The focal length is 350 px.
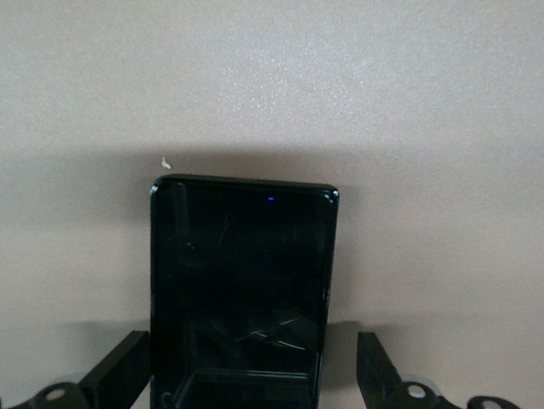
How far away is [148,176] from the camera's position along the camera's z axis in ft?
0.457

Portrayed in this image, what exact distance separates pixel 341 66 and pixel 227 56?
0.141 feet

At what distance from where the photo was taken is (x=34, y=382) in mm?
157

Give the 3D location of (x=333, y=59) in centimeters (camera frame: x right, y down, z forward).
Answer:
(2.3, -5.4, 13.1)

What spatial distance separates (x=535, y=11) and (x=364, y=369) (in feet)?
0.488

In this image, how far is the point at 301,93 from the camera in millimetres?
134

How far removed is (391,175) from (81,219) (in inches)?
4.97

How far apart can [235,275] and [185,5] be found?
0.101 metres

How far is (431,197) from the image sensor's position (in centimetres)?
14.1

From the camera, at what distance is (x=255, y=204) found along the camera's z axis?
0.128m

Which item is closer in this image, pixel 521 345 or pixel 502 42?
pixel 502 42

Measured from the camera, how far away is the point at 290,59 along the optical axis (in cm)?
13.1

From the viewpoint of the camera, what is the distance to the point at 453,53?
13.1cm

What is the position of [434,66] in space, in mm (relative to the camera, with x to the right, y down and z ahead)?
(62, -52, 131)

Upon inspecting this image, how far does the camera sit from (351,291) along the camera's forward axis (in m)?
0.149

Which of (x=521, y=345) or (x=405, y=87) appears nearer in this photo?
(x=405, y=87)

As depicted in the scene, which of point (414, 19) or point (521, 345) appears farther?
point (521, 345)

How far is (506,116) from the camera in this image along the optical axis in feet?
0.443

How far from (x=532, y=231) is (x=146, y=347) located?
0.169 m

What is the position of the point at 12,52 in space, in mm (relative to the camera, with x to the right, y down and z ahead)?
(-96, -56, 131)

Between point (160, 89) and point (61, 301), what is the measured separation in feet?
0.325
